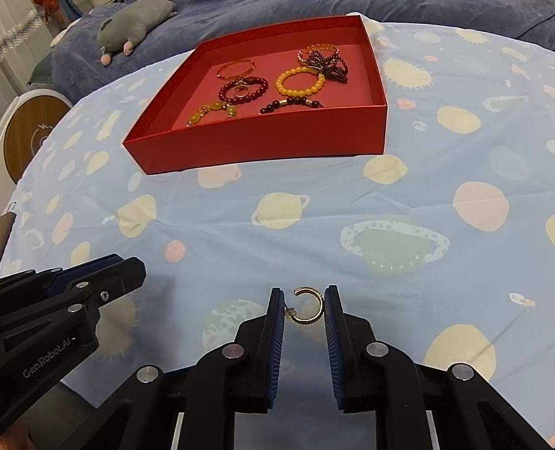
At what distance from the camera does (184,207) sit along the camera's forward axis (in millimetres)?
239

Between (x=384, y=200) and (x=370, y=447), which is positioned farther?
(x=384, y=200)

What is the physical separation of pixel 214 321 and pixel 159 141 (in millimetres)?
163

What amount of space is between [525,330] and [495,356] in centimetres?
2.9

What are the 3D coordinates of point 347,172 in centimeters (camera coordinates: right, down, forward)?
(5.5, -4.1, 21.4)

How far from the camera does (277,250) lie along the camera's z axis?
0.194 m

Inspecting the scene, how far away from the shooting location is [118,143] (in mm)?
343

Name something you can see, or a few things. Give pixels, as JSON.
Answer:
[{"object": "round wooden stool", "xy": [31, 128]}]

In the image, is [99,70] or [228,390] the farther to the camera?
[99,70]

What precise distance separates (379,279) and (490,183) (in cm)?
12.5

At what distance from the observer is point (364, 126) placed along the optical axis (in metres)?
0.192

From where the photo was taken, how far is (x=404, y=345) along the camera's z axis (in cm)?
13.9

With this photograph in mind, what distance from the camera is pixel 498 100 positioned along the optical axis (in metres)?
0.220

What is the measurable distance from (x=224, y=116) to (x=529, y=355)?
35.3cm

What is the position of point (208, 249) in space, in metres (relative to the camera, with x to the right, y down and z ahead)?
(-0.052, 0.018, 0.209)

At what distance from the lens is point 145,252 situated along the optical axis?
8.84 inches

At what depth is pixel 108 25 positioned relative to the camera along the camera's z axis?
30.91 inches

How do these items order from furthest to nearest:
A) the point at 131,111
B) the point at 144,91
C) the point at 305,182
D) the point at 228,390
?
the point at 144,91
the point at 131,111
the point at 305,182
the point at 228,390
